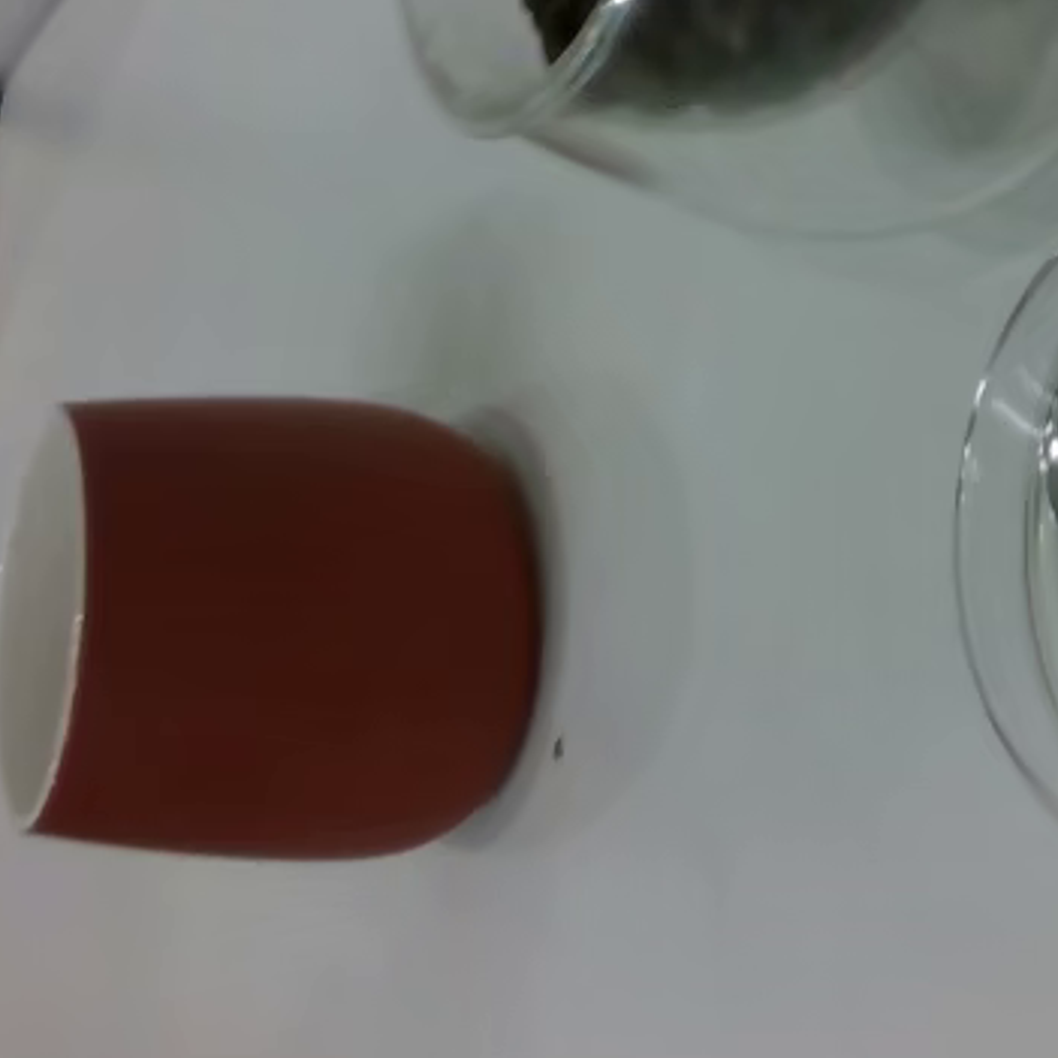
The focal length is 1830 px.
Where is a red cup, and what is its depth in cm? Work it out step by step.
Location: (266, 622)
Opposite edges: (268, 402), (268, 857)
Apparent size = 857 − 402 = 455 px
Physical size ≈ 8.7 cm
Distance = focal length × physical size / apparent size = 1830 × 8.7 / 455 = 35.0 cm
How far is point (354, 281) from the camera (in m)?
0.473
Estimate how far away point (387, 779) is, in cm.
34.3
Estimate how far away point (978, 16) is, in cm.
24.5
